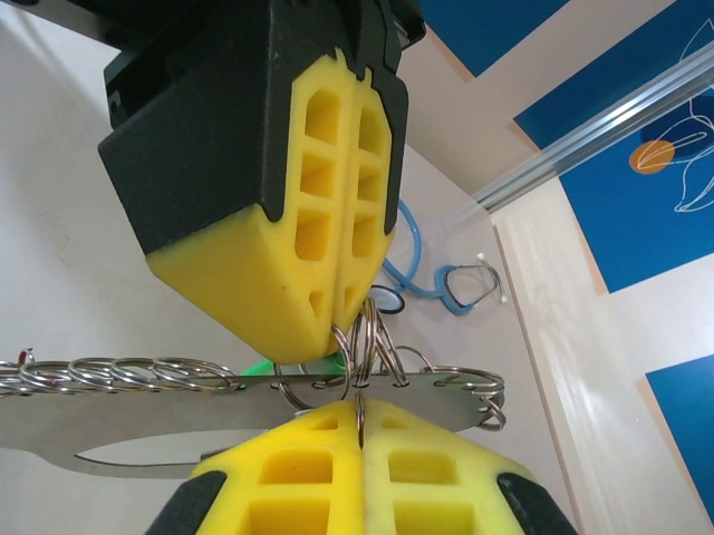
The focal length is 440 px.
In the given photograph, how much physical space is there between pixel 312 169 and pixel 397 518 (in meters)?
0.064

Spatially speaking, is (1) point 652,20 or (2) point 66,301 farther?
(1) point 652,20

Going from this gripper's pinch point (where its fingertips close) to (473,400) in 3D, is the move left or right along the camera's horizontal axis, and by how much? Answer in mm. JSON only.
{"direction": "right", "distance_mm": 29}

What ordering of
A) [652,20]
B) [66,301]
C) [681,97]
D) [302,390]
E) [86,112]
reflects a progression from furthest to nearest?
[681,97], [652,20], [86,112], [66,301], [302,390]

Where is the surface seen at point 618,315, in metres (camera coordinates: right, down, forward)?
(0.377, 0.069, 0.621)

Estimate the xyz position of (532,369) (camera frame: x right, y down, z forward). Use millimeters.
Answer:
(270, 155, 664)

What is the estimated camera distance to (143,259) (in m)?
0.281

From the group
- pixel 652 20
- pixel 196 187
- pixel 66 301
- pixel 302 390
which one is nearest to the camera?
pixel 196 187

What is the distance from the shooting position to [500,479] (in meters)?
0.061

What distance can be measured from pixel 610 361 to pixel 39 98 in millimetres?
690

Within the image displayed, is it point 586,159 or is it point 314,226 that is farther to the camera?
point 586,159

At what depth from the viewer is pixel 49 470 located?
198 millimetres

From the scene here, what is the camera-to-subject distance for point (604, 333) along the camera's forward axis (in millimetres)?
625

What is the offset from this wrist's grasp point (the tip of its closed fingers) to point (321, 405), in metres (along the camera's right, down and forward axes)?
(-0.010, 0.001, 0.016)

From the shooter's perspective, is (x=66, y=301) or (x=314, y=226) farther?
(x=66, y=301)

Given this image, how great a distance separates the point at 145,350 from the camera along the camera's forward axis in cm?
25.6

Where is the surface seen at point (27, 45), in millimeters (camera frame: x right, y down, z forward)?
(-219, -149, 291)

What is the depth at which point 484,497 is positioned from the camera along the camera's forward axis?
5.8cm

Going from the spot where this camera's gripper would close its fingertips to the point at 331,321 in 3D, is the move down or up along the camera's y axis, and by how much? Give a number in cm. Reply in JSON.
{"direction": "up", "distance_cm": 2.1}

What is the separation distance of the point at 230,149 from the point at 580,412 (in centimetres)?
66.6

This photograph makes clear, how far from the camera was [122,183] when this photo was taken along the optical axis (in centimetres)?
9.8

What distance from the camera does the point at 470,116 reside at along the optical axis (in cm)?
72.0

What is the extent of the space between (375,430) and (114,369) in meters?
0.073

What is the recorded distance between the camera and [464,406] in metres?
0.113

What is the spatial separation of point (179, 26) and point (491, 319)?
587 mm

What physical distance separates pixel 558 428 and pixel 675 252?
0.964 feet

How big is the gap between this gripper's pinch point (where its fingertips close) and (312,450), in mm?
25
